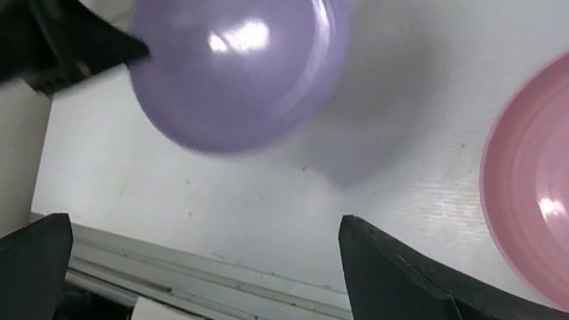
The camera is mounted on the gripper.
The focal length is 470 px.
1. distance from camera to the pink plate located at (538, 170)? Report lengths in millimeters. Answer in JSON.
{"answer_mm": 332}
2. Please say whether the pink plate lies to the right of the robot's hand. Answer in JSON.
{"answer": true}
